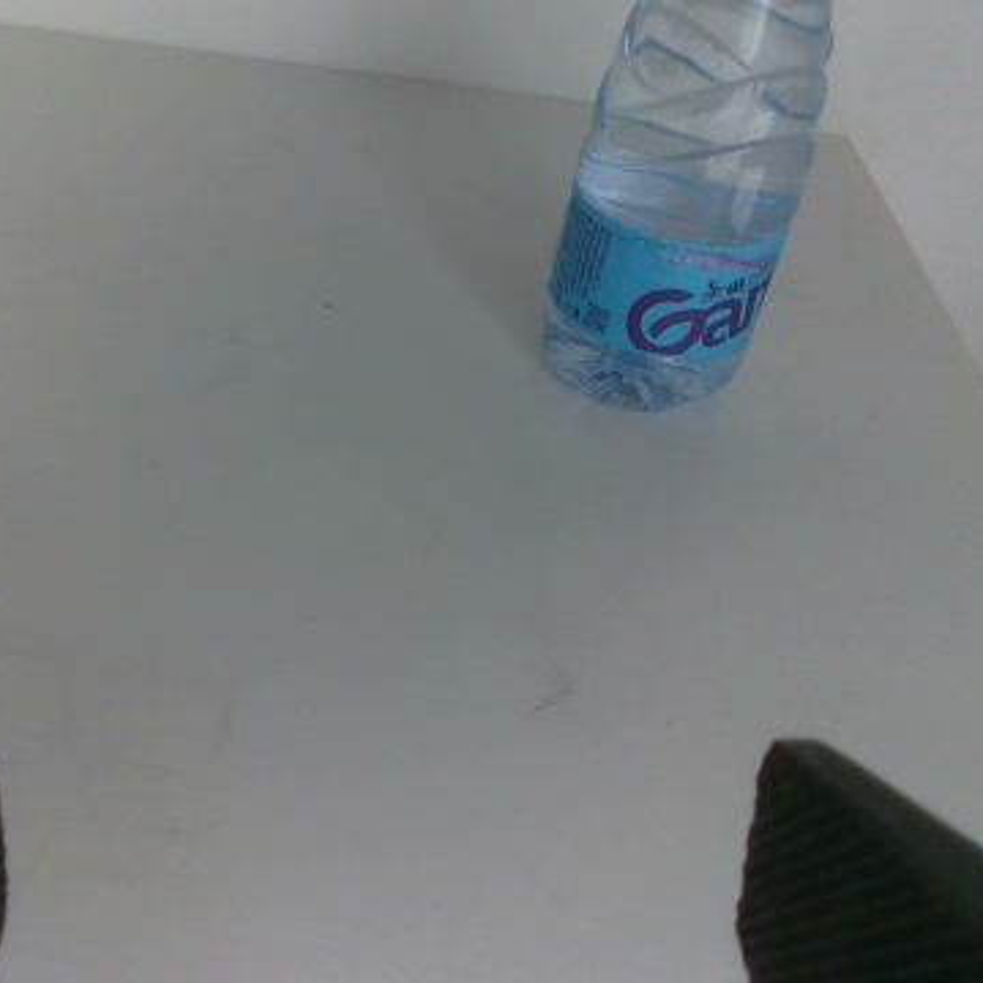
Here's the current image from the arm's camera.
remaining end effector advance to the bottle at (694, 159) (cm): 25.9
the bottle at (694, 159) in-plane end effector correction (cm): 9.9 right and 3.7 up
